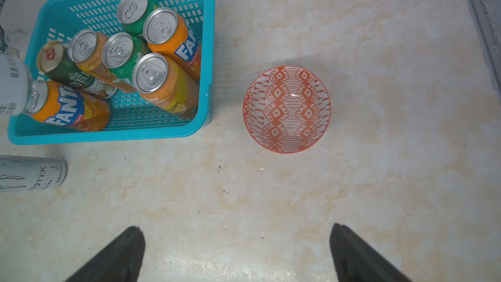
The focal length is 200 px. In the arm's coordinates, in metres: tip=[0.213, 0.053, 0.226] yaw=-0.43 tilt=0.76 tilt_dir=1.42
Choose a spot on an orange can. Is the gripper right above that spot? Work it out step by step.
Orange can: pixel (58, 104)
Where the gripper would land: (275, 191)
Gap right in the picture ≈ -0.316 m
Gap up in the picture ≈ 0.117 m
Picture right, in the arm's axes = (cos(yaw), sin(yaw)) = (cos(-0.43), sin(-0.43)) = (0.909, -0.417)
Picture up, in the arm's axes = (-sin(yaw), cos(yaw)) = (0.417, 0.909)
Move = gap right × picture right + gap up × picture up = -0.316 × (0.909, -0.417) + 0.117 × (0.417, 0.909) = (-0.238, 0.238) m
New position = tip + move = (0.213, 0.053) + (-0.238, 0.238) = (-0.025, 0.291) m
Length of the move = √((-0.238)² + 0.238²) = 0.337 m
Lined up (within 0.02 m)? 0.337 ≥ 0.02, so no
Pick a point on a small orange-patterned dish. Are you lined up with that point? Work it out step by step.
Small orange-patterned dish: pixel (287, 108)
Where the gripper would land: (275, 191)
Gap right in the picture ≈ 0.025 m
Gap up in the picture ≈ 0.115 m
Picture right, in the arm's axes = (cos(yaw), sin(yaw)) = (cos(-0.43), sin(-0.43)) = (0.909, -0.417)
Picture up, in the arm's axes = (-sin(yaw), cos(yaw)) = (0.417, 0.909)
Move = gap right × picture right + gap up × picture up = 0.025 × (0.909, -0.417) + 0.115 × (0.417, 0.909) = (0.071, 0.094) m
New position = tip + move = (0.213, 0.053) + (0.071, 0.094) = (0.284, 0.147) m
Length of the move = √(0.071² + 0.094²) = 0.118 m
Lined up (within 0.02 m)? 0.118 ≥ 0.02, so no
